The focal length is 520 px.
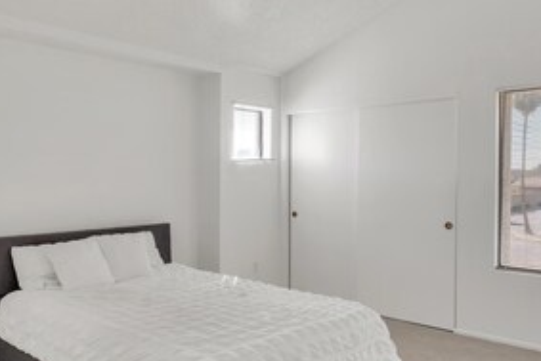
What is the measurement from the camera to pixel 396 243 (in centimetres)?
504

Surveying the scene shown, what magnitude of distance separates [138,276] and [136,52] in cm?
188

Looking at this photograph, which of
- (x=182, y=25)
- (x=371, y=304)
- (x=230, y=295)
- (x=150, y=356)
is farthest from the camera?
(x=371, y=304)

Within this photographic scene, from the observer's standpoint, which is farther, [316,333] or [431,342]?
[431,342]

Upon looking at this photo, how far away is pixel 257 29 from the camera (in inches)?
183

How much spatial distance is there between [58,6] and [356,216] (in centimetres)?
336

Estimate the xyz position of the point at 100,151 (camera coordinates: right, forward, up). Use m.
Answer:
(-1.49, 4.29, 0.25)

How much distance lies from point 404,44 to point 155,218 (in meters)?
2.82

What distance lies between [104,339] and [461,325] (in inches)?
129

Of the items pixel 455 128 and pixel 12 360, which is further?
pixel 455 128

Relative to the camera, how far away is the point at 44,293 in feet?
10.9

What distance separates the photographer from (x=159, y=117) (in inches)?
190

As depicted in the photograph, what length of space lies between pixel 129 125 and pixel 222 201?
1200 mm

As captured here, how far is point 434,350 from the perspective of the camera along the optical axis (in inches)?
166

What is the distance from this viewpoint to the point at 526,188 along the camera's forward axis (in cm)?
448

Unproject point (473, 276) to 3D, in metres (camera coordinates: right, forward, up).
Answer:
(1.66, 4.62, -0.81)

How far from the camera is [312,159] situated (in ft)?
18.4

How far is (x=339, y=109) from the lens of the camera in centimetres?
540

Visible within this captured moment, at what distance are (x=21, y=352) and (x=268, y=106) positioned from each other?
356 centimetres

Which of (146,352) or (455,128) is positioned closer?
(146,352)

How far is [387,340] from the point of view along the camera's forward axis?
3.24 m

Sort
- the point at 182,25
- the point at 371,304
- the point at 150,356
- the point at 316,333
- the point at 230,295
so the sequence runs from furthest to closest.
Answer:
the point at 371,304 > the point at 182,25 > the point at 230,295 > the point at 316,333 > the point at 150,356

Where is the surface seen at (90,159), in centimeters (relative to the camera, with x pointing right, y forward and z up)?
(-155, 422, 18)
